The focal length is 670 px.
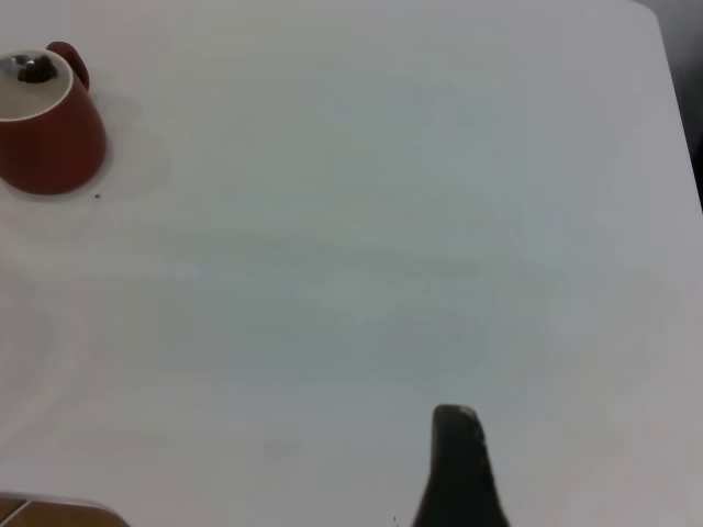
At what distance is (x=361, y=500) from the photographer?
0.449m

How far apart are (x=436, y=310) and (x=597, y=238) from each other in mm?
154

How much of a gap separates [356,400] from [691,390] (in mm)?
246

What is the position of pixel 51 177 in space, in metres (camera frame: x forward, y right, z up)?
(0.536, -0.234, 0.073)

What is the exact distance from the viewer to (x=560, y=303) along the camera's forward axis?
0.527 metres

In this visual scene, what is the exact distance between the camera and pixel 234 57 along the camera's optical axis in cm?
65.0

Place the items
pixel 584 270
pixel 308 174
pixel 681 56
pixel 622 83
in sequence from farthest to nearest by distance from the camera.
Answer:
1. pixel 681 56
2. pixel 622 83
3. pixel 308 174
4. pixel 584 270

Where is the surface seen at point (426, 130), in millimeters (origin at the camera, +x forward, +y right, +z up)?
(612, 74, 128)

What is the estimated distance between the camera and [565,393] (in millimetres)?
490

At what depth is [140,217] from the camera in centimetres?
55.5

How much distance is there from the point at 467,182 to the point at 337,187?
0.113 meters

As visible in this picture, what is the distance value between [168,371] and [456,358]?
0.213 metres

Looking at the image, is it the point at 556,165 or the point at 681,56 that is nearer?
the point at 556,165

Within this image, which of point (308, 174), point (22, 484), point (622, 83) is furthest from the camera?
point (622, 83)

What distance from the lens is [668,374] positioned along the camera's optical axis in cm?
50.0

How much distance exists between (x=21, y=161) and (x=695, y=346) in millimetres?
533

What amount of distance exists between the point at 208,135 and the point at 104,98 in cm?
10.6

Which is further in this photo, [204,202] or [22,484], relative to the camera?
[204,202]

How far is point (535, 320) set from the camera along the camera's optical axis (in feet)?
1.704

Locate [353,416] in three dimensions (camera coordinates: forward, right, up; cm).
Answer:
(47.7, 0.5, -10.5)

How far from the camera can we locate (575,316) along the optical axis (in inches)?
20.55

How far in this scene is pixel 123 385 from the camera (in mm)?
483

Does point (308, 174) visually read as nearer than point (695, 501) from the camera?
No
